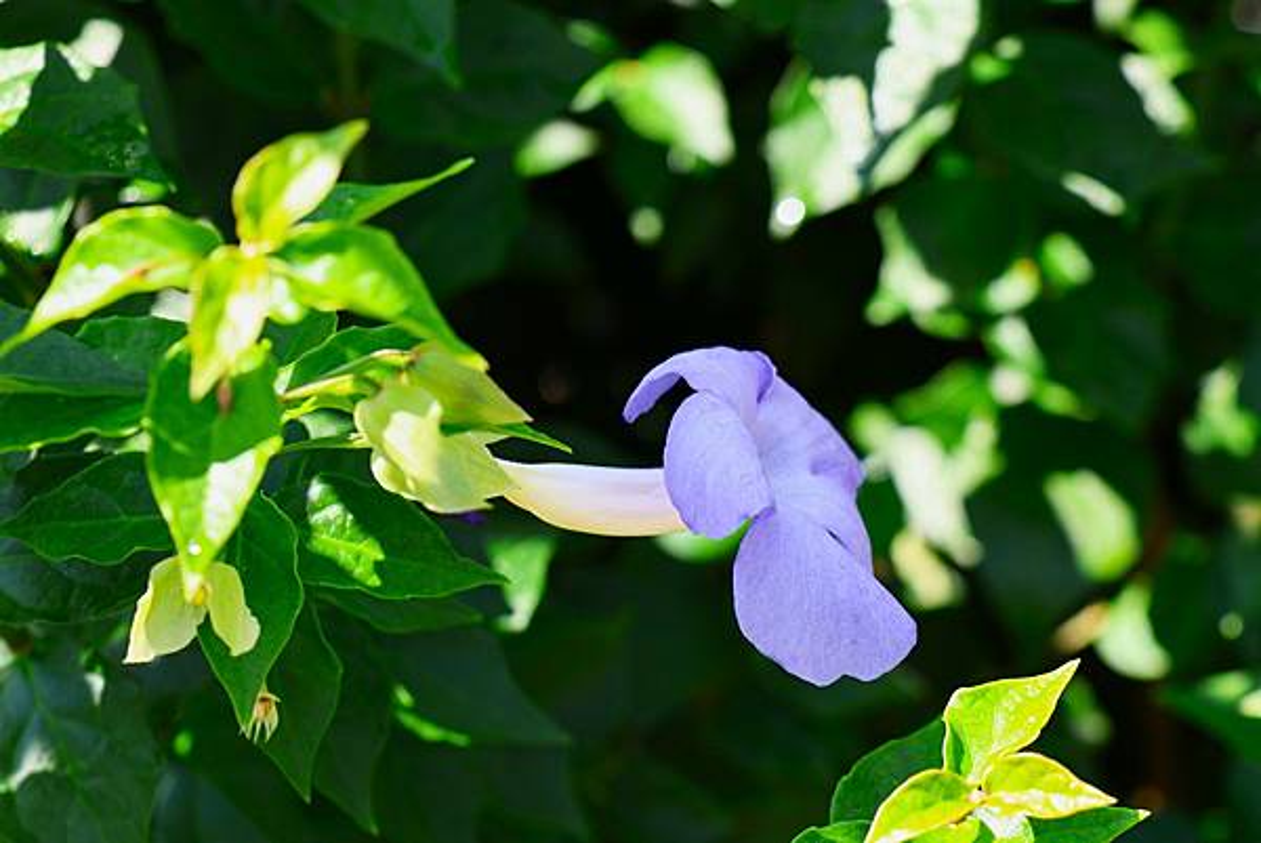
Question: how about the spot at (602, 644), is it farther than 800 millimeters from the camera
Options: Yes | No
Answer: No

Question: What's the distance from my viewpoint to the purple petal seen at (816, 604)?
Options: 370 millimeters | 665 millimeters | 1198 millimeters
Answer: 370 millimeters

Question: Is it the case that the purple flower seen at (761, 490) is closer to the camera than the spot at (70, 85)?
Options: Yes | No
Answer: Yes

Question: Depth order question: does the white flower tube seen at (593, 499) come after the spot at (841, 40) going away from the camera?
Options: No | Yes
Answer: No

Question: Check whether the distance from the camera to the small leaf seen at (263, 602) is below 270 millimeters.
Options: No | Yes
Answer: No

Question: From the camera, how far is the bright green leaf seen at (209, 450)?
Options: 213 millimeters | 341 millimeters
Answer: 341 millimeters

